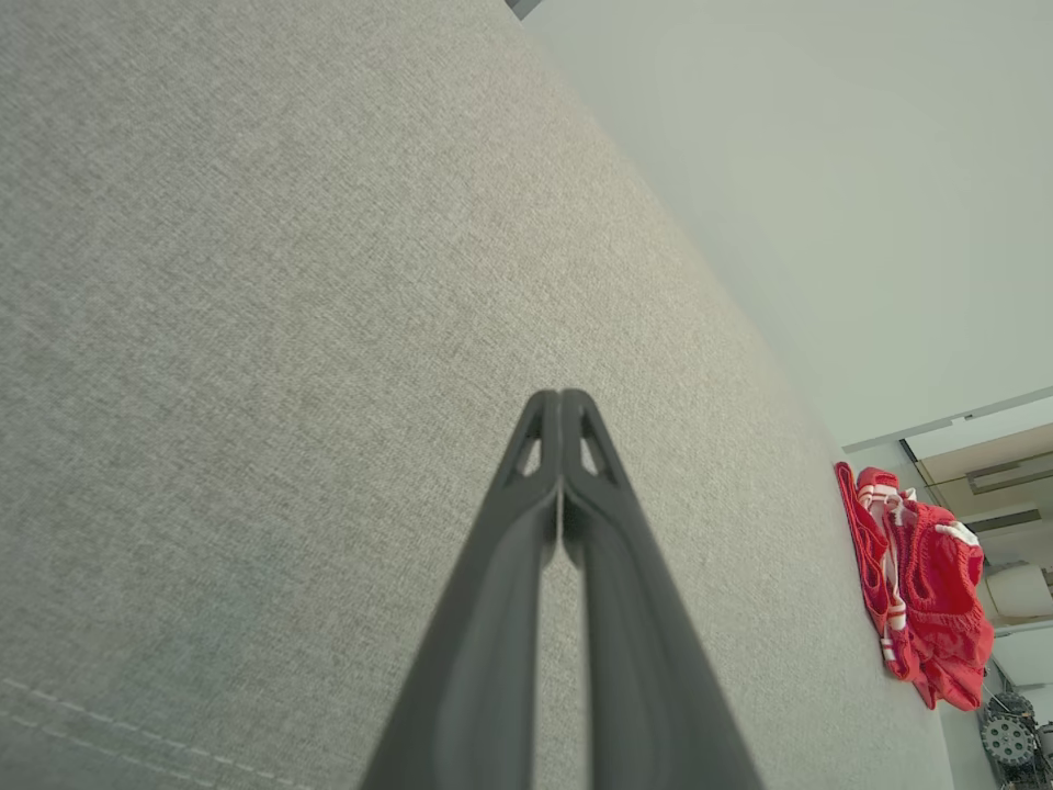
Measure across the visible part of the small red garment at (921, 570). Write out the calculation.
True span ≈ 19.6 cm
Edges: (904, 491), (951, 702)
Span in the image = √((951 - 904)² + (702 - 491)²) = 216 px
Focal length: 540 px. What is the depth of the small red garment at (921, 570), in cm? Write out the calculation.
Depth = focal length × true span / span in the image = 540 × 19.6 / 216 = 49.0 cm
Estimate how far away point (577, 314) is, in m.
0.254
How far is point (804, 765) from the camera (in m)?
0.288
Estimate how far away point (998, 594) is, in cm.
325.4
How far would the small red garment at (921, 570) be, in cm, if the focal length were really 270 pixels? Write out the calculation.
Depth = focal length × true span / span in the image = 270 × 19.6 / 216 = 24.5 cm
